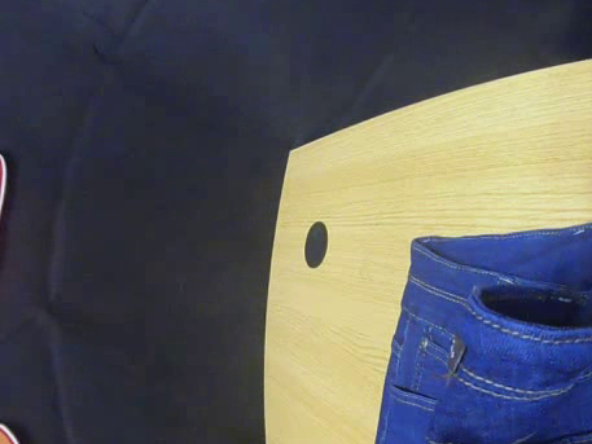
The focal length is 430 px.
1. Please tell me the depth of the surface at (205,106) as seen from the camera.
The surface at (205,106) sits 574mm from the camera.
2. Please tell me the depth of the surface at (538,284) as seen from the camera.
The surface at (538,284) sits 204mm from the camera.
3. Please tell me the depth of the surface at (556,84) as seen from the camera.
The surface at (556,84) sits 242mm from the camera.
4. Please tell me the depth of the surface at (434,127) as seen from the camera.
The surface at (434,127) sits 364mm from the camera.
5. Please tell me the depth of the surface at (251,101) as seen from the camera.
The surface at (251,101) sits 639mm from the camera.
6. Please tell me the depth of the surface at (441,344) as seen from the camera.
The surface at (441,344) sits 270mm from the camera.
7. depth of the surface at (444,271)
The scene depth at the surface at (444,271) is 284mm.
